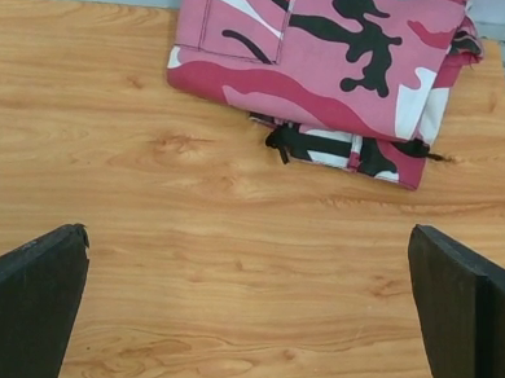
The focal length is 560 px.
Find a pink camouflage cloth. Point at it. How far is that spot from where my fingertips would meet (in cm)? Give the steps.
Where the fingertips would meet: at (245, 239), depth ≈ 14.9 cm
Pink camouflage cloth: at (328, 40), depth ≈ 48.8 cm
Ahead = object depth − fingertip depth = 48.8 − 14.9 = 33.9 cm
Right of the fingertips ≈ 5.9 cm
Down from the fingertips ≈ -13.0 cm
Total distance = √(ahead² + right² + down²) = √(33.9² + 5.9² + (-13.0)²) = 36.8 cm
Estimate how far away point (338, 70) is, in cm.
48.7
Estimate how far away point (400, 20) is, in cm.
49.9
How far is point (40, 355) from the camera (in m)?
0.120
